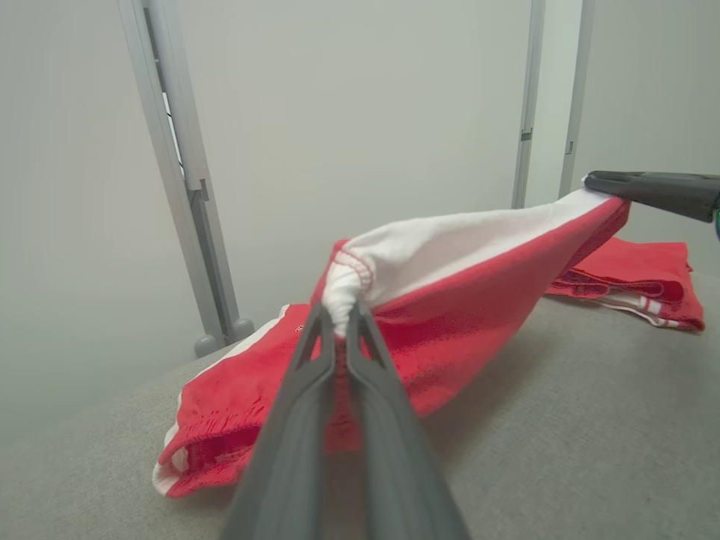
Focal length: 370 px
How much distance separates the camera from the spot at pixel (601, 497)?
About 19.2 centimeters from the camera.
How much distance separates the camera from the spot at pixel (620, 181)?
About 26.2 centimeters from the camera.
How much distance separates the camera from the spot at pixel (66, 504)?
About 20.6 centimeters from the camera.
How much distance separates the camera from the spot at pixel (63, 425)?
About 28.8 centimeters from the camera.
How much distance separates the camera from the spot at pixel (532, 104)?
About 110.9 centimeters from the camera.
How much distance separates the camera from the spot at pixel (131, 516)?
About 19.6 centimeters from the camera.
